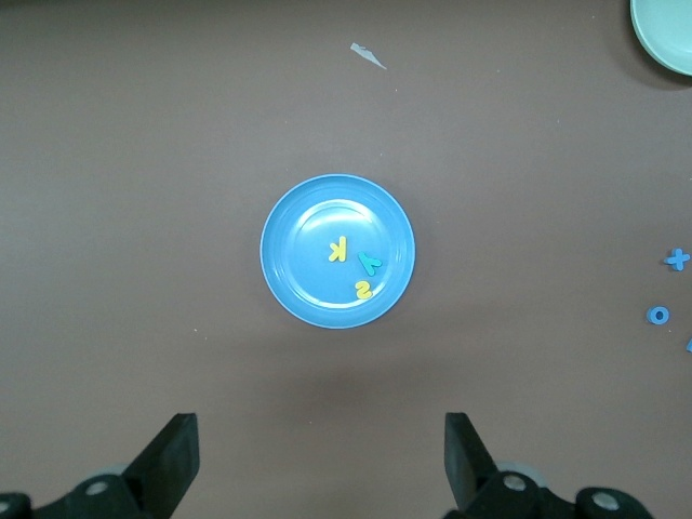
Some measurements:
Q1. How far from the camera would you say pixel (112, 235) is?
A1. around 0.559 m

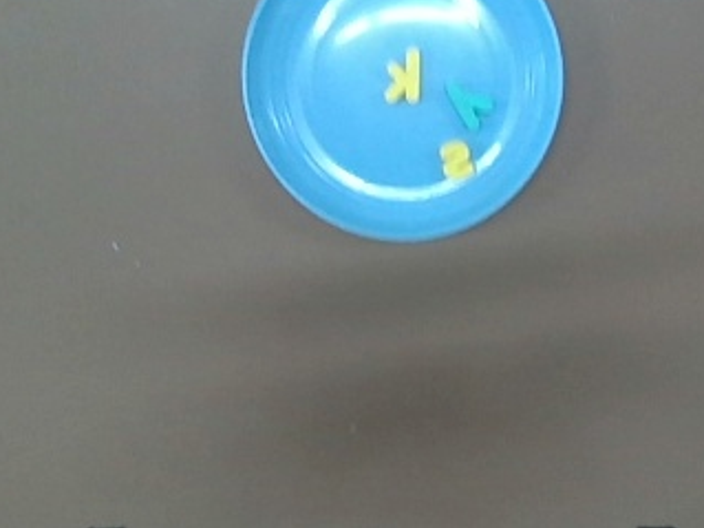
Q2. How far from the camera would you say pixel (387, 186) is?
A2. around 0.550 m

